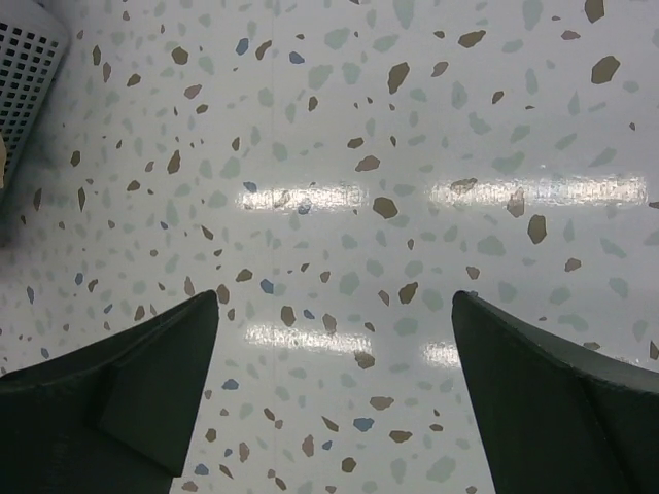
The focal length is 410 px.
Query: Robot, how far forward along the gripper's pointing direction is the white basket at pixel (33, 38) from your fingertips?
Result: Approximately 33 cm
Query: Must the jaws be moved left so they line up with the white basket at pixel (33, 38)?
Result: Yes
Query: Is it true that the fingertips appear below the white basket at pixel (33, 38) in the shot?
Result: Yes
